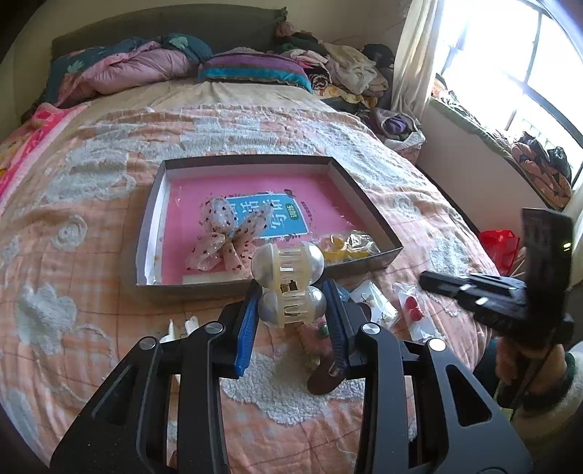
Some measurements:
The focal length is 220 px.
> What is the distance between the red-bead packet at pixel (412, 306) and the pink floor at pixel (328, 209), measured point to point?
0.188 meters.
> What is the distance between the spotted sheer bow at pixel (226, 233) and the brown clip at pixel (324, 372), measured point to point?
0.174 meters.
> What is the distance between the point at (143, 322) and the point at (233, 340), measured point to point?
0.165 meters.
